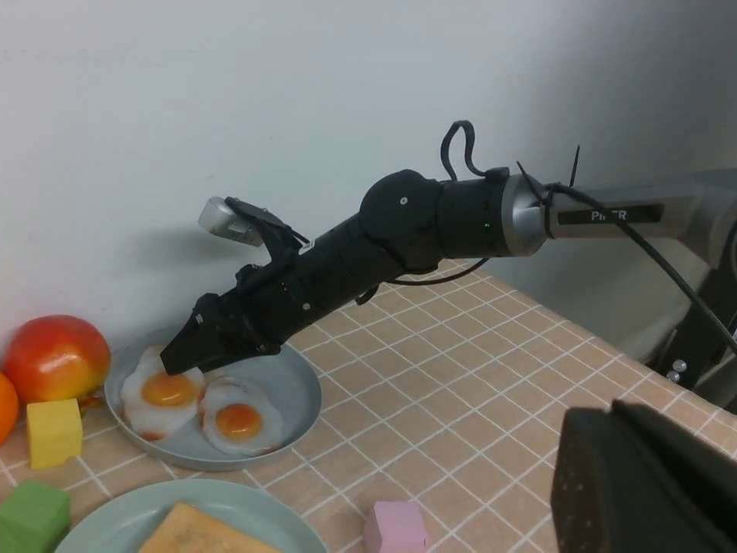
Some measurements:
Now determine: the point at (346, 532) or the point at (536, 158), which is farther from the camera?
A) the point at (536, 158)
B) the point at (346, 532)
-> A
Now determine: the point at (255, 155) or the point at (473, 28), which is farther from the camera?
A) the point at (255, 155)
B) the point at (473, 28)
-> B
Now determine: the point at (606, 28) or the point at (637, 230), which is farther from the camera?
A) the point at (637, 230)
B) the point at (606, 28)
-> B
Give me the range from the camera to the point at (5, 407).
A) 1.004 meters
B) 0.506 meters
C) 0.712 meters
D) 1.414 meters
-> B
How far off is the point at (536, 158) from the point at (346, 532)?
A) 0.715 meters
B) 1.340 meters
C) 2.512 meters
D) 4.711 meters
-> A
